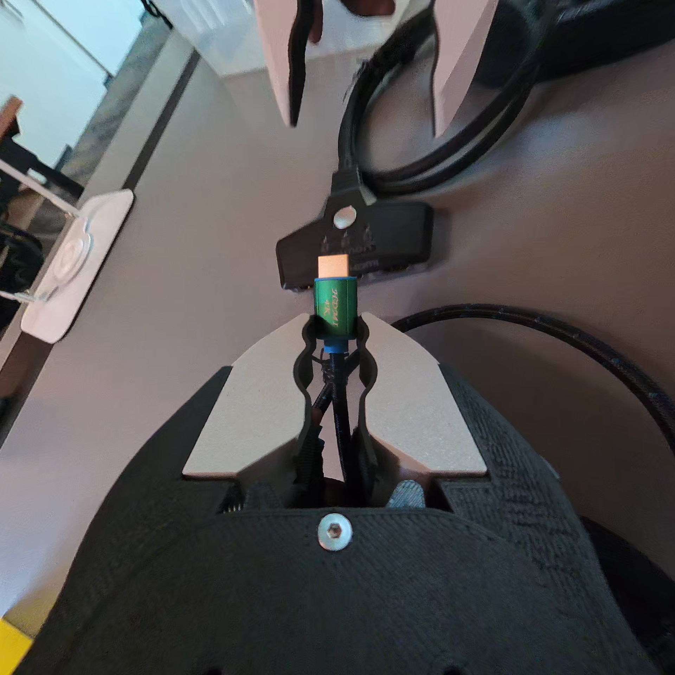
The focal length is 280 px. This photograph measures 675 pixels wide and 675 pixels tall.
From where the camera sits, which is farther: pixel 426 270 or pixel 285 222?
pixel 285 222

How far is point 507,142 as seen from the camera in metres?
0.17

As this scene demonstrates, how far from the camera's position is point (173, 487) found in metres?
0.06

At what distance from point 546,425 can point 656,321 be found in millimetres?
60

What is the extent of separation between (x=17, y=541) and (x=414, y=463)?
0.40m

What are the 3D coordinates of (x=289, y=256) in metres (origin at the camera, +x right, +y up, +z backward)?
(-0.030, 0.052, -0.180)

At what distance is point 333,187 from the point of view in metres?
0.19

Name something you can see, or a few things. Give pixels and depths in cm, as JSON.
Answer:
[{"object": "grey table", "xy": [182, 292], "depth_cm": 26.8}, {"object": "green HDMI plug", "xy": [334, 307], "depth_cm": 12.1}, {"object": "black switch", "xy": [387, 233], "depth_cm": 15.9}]

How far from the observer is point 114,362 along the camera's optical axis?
282 mm

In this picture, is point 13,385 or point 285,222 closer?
point 285,222

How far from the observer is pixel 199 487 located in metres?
0.06

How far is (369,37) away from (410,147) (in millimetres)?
151

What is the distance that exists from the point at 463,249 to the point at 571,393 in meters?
0.09

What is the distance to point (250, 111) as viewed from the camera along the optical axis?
32.1cm

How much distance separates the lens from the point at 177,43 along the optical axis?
1.738ft

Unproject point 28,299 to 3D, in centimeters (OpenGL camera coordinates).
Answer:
(-41.7, 5.1, -38.3)

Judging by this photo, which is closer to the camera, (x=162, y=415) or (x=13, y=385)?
(x=162, y=415)

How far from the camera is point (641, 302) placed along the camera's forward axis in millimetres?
118
